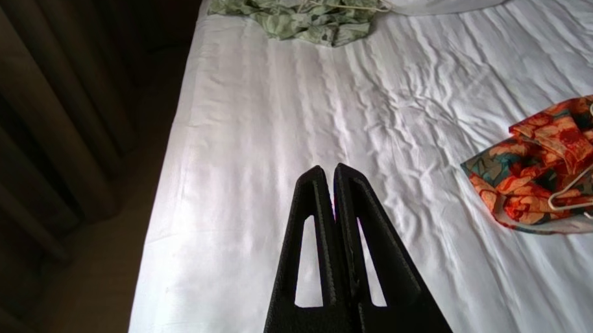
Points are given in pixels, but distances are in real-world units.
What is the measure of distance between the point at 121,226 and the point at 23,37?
61.8cm

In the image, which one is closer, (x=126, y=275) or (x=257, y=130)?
(x=257, y=130)

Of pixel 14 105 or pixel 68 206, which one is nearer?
pixel 14 105

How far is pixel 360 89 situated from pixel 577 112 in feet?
1.365

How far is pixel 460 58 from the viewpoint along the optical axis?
981 mm

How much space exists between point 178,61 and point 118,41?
335 millimetres

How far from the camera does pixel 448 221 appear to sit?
671 millimetres

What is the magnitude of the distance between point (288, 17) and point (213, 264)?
28.33 inches

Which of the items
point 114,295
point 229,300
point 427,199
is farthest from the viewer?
point 114,295

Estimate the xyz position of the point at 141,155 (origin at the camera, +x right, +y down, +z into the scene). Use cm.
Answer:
(-61.4, -4.3, 164.9)

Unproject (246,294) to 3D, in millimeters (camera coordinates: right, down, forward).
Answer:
(-74, 189, 603)

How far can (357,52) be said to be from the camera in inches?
41.12

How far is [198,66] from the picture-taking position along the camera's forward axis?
3.461 ft

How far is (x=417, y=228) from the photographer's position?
66.6 centimetres

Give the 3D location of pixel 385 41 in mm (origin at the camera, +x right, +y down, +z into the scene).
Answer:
(221, -308, 1064)

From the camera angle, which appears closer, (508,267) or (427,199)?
(508,267)

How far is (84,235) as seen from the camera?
1.309 metres

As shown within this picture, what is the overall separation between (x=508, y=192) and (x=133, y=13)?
1850 millimetres

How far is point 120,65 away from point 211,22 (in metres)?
0.840

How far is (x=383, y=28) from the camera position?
110.7 cm

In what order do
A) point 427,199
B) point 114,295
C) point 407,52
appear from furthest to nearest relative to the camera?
point 114,295
point 407,52
point 427,199

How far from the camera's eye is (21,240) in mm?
1005

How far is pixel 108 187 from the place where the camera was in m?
1.323
